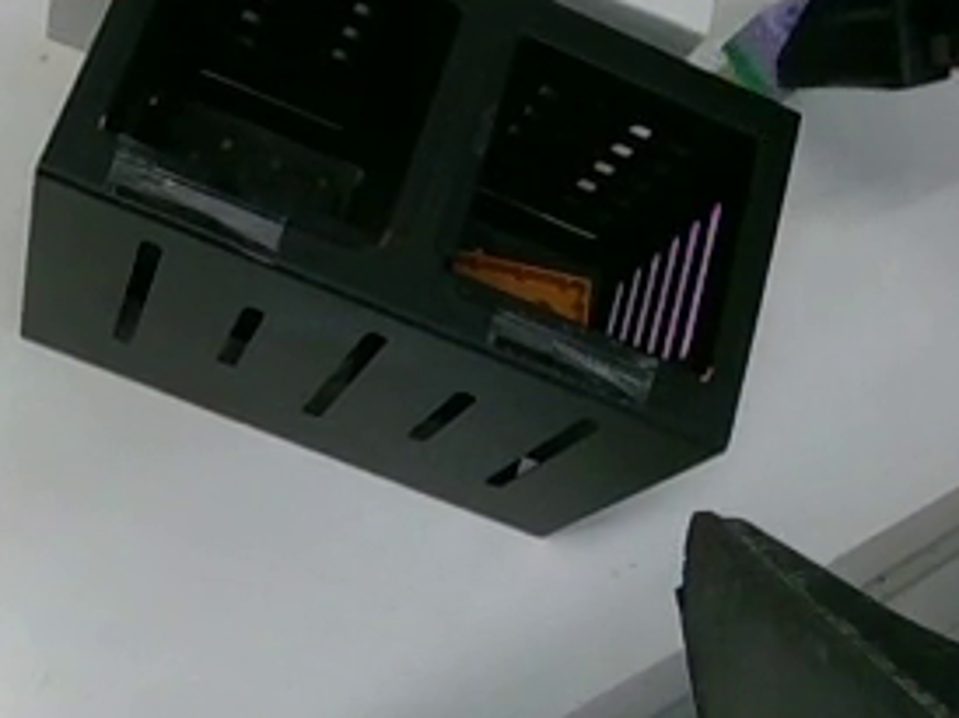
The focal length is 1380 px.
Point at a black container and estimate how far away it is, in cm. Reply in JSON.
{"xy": [323, 113], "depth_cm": 44.1}
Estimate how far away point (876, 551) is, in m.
0.511
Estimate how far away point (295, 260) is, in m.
0.336
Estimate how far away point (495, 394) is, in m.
0.364
